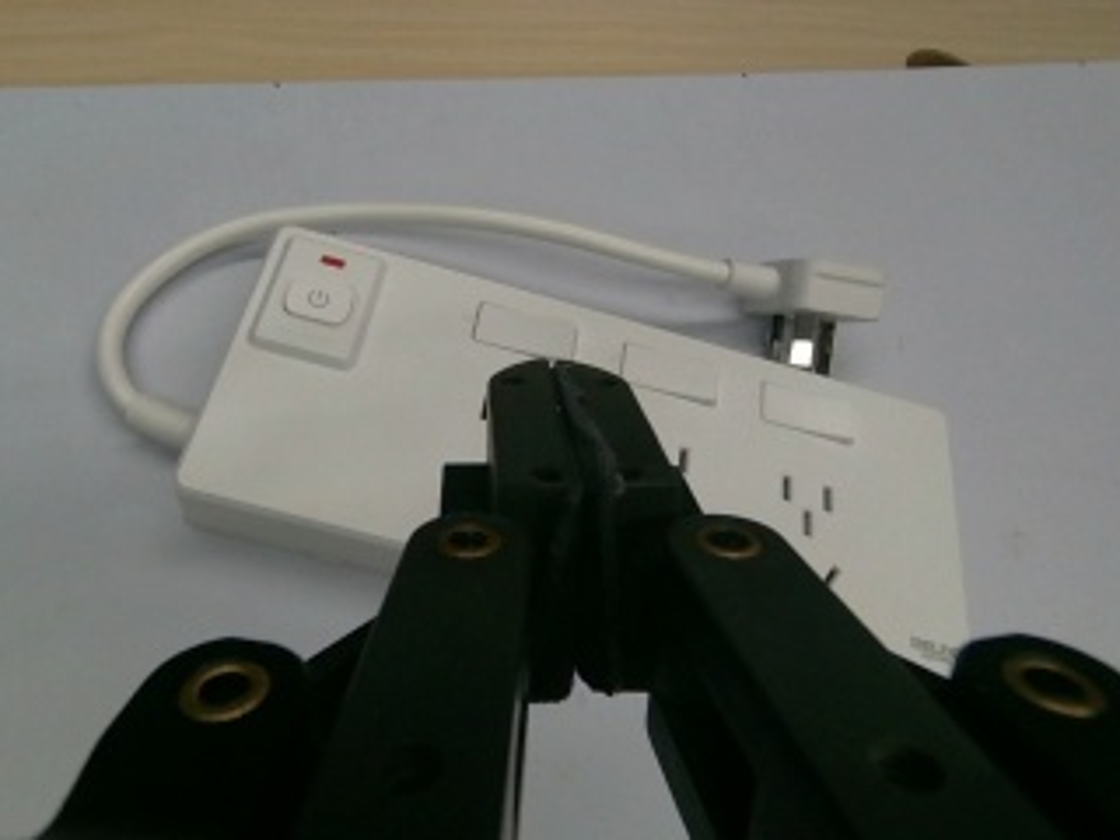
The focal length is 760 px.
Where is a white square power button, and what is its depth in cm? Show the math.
Location: (313, 320)
Edges: (274, 286), (367, 317)
Apparent span = sqrt((367 - 274)^2 + (317 - 286)^2) = 98 px
Actual span ≈ 2.7 cm
Depth = focal length * actual span / apparent span = 760 * 2.7 / 98 = 20.9 cm
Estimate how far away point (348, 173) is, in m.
0.26
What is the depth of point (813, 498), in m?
0.21
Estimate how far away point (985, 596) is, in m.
0.24
